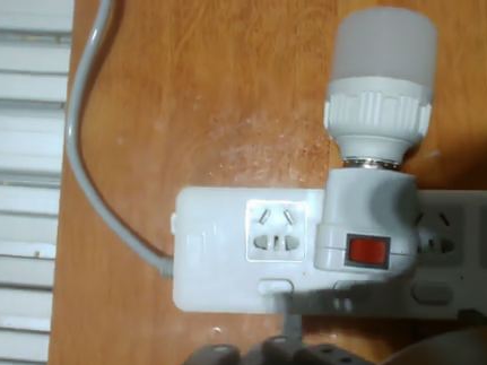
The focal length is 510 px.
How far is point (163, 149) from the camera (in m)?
0.317
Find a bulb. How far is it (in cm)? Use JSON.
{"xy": [380, 90], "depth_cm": 21.6}
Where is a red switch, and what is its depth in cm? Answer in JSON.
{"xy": [367, 250], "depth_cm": 21.4}
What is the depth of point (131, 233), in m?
0.311
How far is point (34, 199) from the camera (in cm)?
32.5
